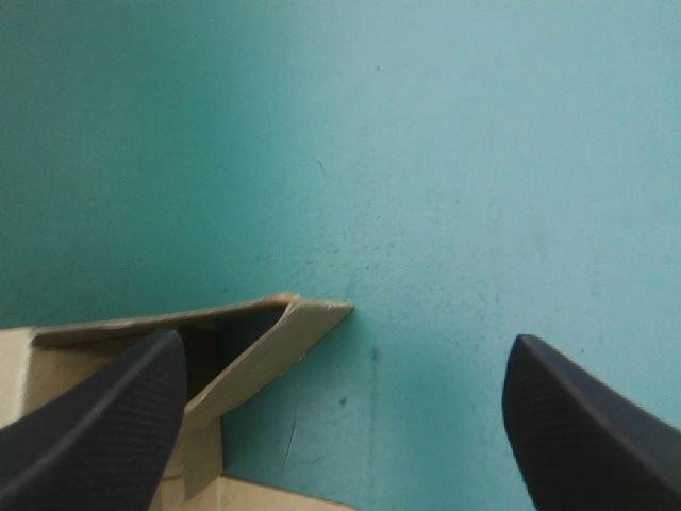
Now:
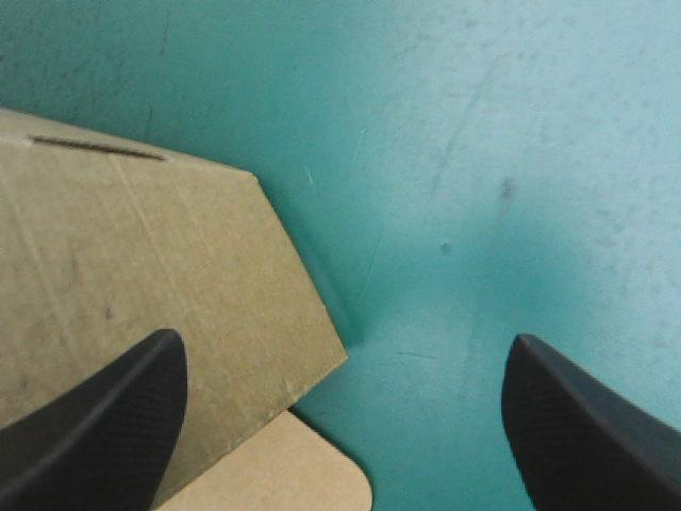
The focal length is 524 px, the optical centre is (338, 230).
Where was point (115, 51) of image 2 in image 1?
[86, 296]
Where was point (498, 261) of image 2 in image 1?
[380, 401]
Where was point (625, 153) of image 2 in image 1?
[437, 319]
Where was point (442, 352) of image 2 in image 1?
[356, 477]
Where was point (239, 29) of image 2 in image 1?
[183, 271]
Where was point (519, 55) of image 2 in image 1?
[366, 269]
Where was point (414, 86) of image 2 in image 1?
[307, 294]
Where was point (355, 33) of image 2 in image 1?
[264, 265]
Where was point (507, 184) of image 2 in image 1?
[375, 348]
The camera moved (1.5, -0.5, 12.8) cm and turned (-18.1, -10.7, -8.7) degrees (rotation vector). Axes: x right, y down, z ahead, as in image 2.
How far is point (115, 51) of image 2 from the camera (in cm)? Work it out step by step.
Same point in image 1: (86, 296)
Lens distortion: small
Without the rotation = (86, 296) rotated by (18.1, 10.7, 8.7) degrees = (200, 100)
Disparity in x = 200 − 115 = 85 px
Pixels from centre = 200 − 338 = -138 px
Depth = (focal length × move right − pixels from centre × move ahead) ÷ disparity = (524 × 1.5 − (-138) × 12.8) ÷ 85 = (786 − (-1766.4)) ÷ 85 = 2552.4 ÷ 85 = 30.0 cm
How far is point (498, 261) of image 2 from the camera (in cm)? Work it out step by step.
Same point in image 1: (380, 401)
Lens distortion: small
Without the rotation = (380, 401) rotated by (18.1, 10.7, 8.7) degrees = (463, 244)
Disparity in x = 463 − 498 = -35 px
Pixels from centre = 463 − 338 = 125 px
Depth = (focal length × move right − pixels from centre × move ahead) ÷ disparity = (524 × 1.5 − 125 × 12.8) ÷ (-35) = (786 − 1600) ÷ (-35) = -814 ÷ (-35) = 23.3 cm
